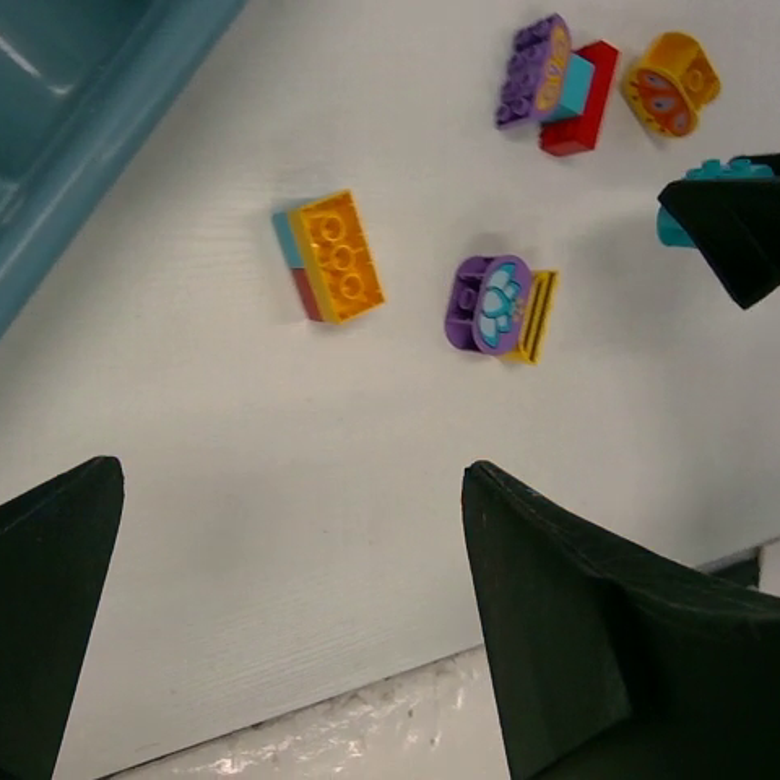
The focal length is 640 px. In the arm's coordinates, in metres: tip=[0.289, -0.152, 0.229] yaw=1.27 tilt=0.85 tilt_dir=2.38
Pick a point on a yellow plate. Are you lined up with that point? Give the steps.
Yellow plate: pixel (540, 317)
Spot straight below the gripper: (121, 379)
Offset right in the image ≈ 0.256 m
Offset up in the image ≈ 0.032 m
Image right, in the arm's axes = (cos(yaw), sin(yaw)) = (cos(1.27), sin(1.27)) = (0.296, 0.955)
Image up, in the arm's axes = (-sin(yaw), cos(yaw)) = (-0.955, 0.296)
Move = offset right × image right + offset up × image up = 0.256 × (0.296, 0.955) + 0.032 × (-0.955, 0.296) = (0.045, 0.254) m
Goal = tip + move = (0.289, -0.152) + (0.045, 0.254) = (0.334, 0.102) m
Distance to move = √(0.045² + 0.254²) = 0.258 m
Lined up (within 0.02 m)? 0.258 ≥ 0.02, so no
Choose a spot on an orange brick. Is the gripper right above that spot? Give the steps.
Orange brick: pixel (332, 259)
Spot straight below the gripper: (121, 379)
Offset right in the image ≈ 0.101 m
Offset up in the image ≈ 0.063 m
Image right, in the arm's axes = (cos(yaw), sin(yaw)) = (cos(1.27), sin(1.27)) = (0.296, 0.955)
Image up, in the arm's axes = (-sin(yaw), cos(yaw)) = (-0.955, 0.296)
Move = offset right × image right + offset up × image up = 0.101 × (0.296, 0.955) + 0.063 × (-0.955, 0.296) = (-0.030, 0.115) m
Goal = tip + move = (0.289, -0.152) + (-0.030, 0.115) = (0.259, -0.037) m
Distance to move = √((-0.030)² + 0.115²) = 0.119 m
Lined up (within 0.02 m)? 0.119 ≥ 0.02, so no
